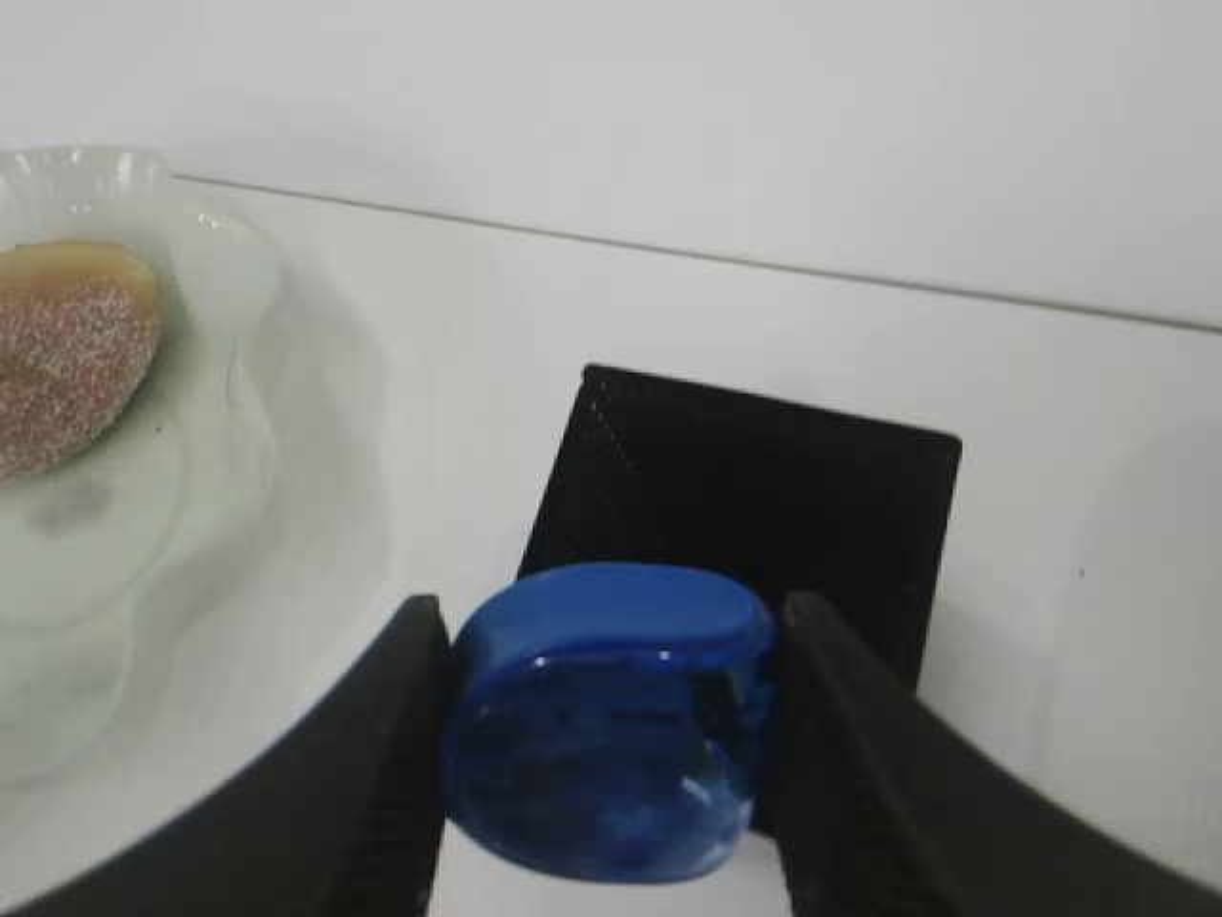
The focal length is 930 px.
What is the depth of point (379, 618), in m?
0.29
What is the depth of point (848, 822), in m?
0.08
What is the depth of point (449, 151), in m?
0.36
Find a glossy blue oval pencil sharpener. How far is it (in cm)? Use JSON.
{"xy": [604, 740], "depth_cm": 9.8}
